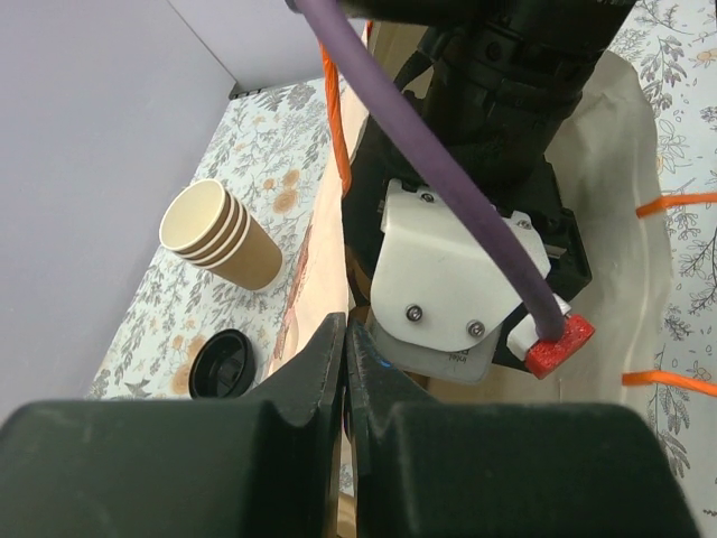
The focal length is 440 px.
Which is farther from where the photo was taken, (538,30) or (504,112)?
(504,112)

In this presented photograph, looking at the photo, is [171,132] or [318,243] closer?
[318,243]

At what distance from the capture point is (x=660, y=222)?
0.191m

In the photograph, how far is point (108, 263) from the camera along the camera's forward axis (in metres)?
0.652

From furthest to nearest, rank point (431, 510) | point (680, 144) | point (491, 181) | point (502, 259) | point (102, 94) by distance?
point (102, 94)
point (680, 144)
point (491, 181)
point (502, 259)
point (431, 510)

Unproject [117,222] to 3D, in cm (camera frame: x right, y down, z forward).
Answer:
(-35.3, -7.7, 66.2)

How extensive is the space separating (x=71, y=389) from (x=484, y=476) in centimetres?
72.3

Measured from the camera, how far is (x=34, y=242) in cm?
57.1

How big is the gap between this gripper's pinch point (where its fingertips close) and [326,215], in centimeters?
4.1

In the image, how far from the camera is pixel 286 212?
59.0 centimetres

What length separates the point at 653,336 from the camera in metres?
0.184

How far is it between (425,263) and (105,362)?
2.066 ft

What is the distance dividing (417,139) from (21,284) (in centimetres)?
64.7

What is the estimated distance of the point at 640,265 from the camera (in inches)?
7.67

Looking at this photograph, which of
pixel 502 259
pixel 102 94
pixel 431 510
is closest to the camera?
pixel 431 510

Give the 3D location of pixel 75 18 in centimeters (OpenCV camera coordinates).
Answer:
(-38.0, -35.2, 60.1)

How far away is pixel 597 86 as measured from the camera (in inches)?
8.05

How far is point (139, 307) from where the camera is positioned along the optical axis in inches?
25.44

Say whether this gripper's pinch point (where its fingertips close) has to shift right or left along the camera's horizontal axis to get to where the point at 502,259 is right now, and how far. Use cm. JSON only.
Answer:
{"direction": "right", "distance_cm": 3.4}

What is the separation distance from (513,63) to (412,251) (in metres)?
0.073

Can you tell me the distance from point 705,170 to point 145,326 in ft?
2.164

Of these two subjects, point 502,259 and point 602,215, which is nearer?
point 502,259

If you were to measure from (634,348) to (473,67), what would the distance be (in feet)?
0.444

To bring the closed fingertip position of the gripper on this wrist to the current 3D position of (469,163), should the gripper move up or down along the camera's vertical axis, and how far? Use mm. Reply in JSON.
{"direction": "up", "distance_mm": 62}

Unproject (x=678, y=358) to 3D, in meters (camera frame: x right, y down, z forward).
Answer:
(0.237, 0.061, 0.313)

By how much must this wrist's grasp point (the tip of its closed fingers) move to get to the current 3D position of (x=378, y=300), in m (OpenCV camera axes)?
(0.010, -0.009, -0.014)

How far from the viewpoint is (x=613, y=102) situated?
0.672 ft
